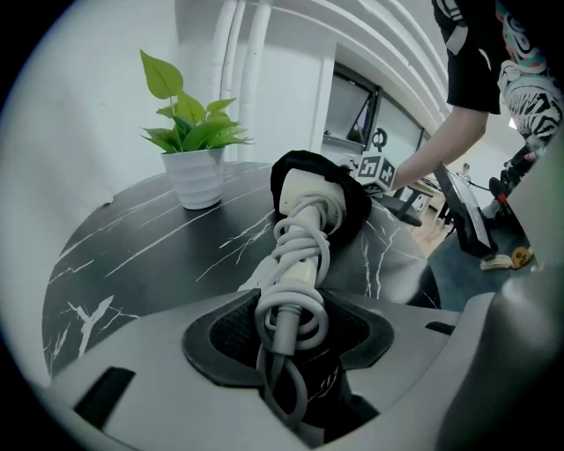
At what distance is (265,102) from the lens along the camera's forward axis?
0.700 metres

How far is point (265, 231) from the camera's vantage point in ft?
0.605

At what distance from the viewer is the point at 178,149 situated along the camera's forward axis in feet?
0.478

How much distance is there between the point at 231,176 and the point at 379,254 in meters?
0.407

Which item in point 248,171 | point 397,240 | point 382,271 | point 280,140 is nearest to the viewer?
point 382,271

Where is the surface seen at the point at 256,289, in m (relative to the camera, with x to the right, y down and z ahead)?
(-0.022, 0.051, 0.098)

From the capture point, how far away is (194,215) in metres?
0.194

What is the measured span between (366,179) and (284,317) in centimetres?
29.1

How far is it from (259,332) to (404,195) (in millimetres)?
3000

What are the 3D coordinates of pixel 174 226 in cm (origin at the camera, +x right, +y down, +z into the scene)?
(-16.4, 0.2, 16.5)

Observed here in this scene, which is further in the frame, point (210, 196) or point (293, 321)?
point (210, 196)

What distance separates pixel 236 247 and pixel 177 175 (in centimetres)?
14.1

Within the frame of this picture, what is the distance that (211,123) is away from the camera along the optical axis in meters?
0.132

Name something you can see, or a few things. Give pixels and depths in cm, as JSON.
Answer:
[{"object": "white pot", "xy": [196, 177], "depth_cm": 17.0}]

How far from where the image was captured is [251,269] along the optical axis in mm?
132

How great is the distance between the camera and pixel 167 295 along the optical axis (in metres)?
0.091

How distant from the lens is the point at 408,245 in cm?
19.3

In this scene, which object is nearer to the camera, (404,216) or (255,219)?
(255,219)
